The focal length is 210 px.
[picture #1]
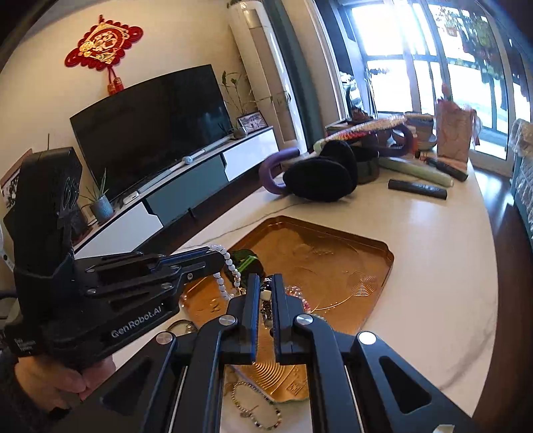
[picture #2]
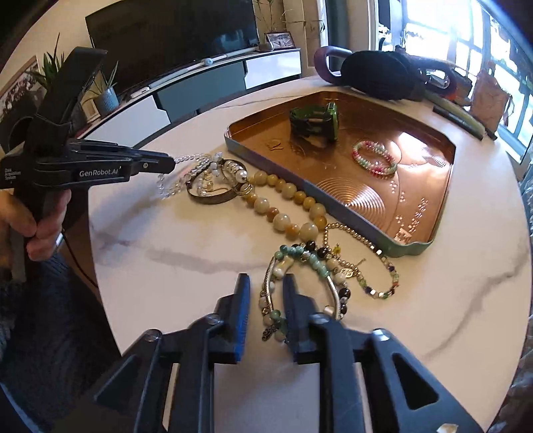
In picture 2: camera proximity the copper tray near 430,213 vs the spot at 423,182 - the copper tray near 430,213
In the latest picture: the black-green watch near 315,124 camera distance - 20.7 centimetres
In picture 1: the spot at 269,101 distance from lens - 152.2 centimetres
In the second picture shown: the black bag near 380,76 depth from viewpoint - 26.9 centimetres
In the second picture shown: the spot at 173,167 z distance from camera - 19.8 centimetres
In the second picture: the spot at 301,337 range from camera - 6.8 centimetres
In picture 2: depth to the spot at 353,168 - 19.0 centimetres
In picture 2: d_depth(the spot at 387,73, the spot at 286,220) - 10.1 centimetres
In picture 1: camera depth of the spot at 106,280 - 11.7 centimetres
